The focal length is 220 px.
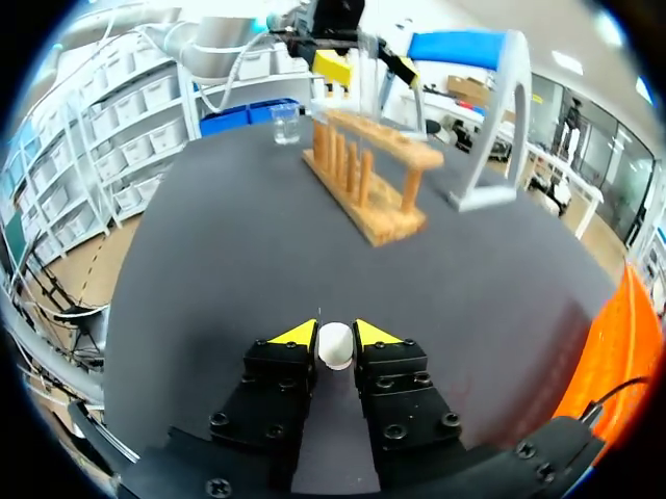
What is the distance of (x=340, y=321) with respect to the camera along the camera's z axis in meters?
0.152

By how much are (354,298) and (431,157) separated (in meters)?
0.134

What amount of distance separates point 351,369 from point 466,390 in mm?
84

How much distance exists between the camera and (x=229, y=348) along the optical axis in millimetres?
132

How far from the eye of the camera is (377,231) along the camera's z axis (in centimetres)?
20.3

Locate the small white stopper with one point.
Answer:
(335,346)

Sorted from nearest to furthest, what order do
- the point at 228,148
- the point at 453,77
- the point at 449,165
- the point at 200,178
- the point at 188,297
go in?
the point at 188,297
the point at 200,178
the point at 449,165
the point at 228,148
the point at 453,77

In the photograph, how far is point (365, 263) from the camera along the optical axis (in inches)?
7.60

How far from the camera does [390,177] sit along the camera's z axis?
319 mm

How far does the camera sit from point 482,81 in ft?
8.205

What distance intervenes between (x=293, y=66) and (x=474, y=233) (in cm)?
183.4

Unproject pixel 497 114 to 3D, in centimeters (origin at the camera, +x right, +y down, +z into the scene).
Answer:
(19.1, -15.2, 17.5)

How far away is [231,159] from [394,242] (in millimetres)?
368

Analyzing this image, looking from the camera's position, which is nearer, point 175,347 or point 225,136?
point 175,347

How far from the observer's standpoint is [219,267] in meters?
0.187

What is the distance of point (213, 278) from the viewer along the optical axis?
0.177 m

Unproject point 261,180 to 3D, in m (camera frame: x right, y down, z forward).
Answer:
(-0.115, -0.095, 0.312)
